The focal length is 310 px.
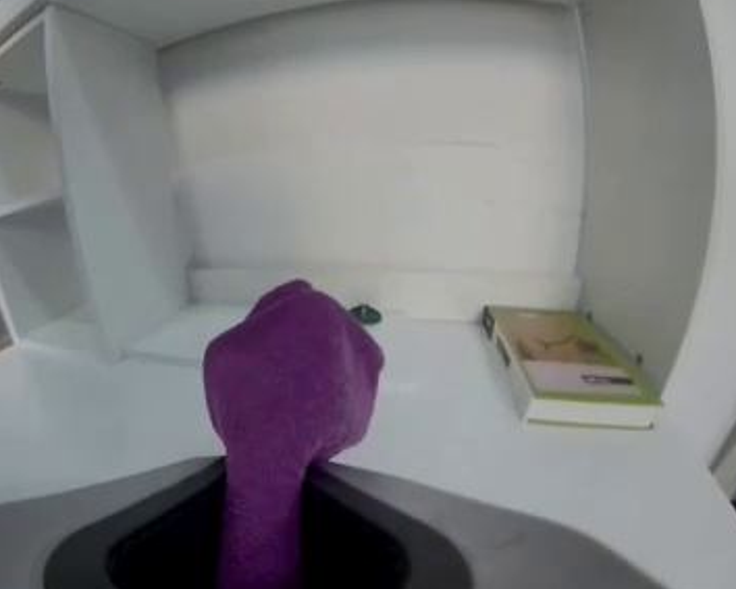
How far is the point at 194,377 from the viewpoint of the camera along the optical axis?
0.337 metres

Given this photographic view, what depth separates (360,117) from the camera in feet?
1.493

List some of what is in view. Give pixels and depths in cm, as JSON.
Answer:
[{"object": "purple cloth", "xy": [281, 394], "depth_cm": 9.4}]

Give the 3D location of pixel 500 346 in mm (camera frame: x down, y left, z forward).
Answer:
(69, -183, 441)

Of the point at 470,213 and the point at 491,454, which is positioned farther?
the point at 470,213

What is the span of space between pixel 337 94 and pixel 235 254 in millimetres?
321

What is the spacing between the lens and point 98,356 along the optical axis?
337mm

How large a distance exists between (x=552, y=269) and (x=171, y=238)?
2.125ft

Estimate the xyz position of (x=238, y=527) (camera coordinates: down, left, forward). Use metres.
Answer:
(0.069, 0.033, 0.073)

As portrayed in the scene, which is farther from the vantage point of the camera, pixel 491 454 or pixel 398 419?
pixel 398 419

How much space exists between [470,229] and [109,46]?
1.988 ft

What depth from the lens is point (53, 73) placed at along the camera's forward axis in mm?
197

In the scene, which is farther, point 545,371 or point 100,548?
point 545,371

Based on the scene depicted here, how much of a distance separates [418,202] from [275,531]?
1.581 ft

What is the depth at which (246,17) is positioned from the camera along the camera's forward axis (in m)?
0.380

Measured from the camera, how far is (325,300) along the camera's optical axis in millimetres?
113

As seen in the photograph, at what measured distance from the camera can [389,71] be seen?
0.432 metres

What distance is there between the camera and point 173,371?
0.344m
